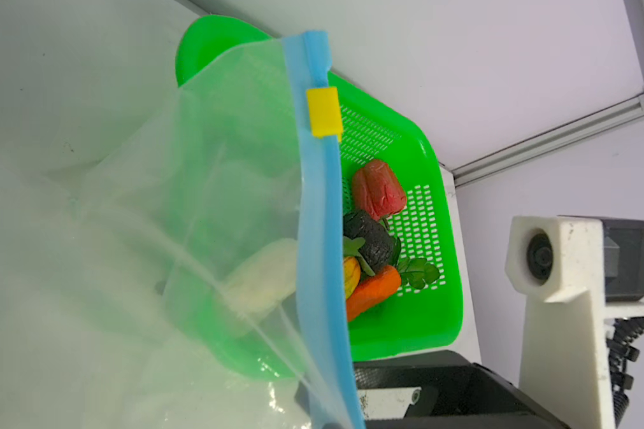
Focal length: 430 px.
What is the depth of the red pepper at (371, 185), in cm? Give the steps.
True size ~ 6.9 cm
Opposite edges: (361, 168), (390, 215)
Size in pixels = sqrt((390 - 361)**2 + (215 - 168)**2) = 55 px
Depth = focal length * true size / size in pixels = 430 * 6.9 / 55 = 53.9 cm
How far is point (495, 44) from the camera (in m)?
0.568
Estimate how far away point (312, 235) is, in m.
0.100
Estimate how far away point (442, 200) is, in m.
0.576
